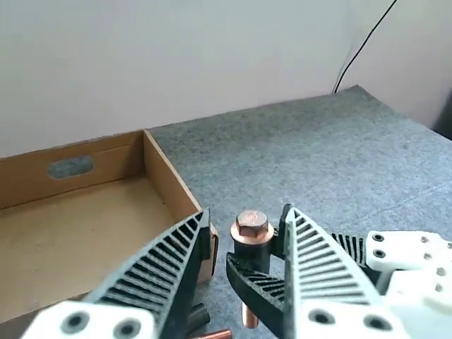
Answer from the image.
Horizontal move in the image needed to bring the box near (83, 204) to the bolt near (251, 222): right.
In terms of distance from the viewer, the box near (83, 204) is, compared with the bolt, farther.
